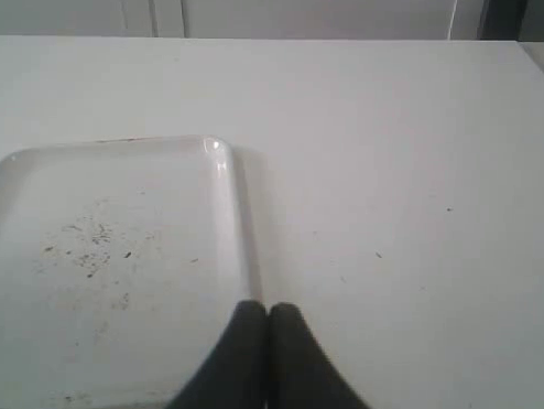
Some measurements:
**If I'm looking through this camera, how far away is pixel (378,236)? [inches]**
Somewhere near 15.1 inches.

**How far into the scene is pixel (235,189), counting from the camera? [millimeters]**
It's 428 millimeters away.

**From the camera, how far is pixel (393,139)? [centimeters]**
I'd estimate 49.1 centimeters.

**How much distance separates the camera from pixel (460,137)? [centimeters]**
I'd estimate 49.0 centimeters.

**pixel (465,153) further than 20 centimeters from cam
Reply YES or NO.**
YES

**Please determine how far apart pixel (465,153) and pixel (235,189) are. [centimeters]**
Around 20.1 centimeters.

